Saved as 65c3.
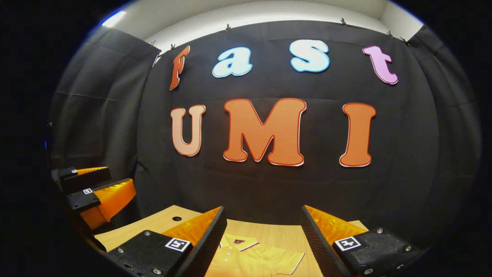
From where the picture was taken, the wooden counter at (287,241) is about 0.453 m away.
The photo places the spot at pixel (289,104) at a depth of 0.577 m.
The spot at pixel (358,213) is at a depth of 0.473 m.
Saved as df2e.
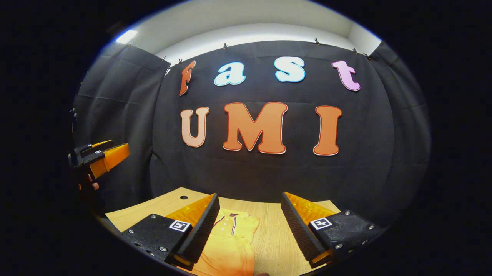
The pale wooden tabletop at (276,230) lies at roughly 0.382 m from the camera.
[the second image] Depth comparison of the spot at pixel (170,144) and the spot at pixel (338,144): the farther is the spot at pixel (170,144).
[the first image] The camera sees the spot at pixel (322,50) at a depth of 0.535 m.
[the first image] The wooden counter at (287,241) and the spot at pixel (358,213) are 0.386 m apart.
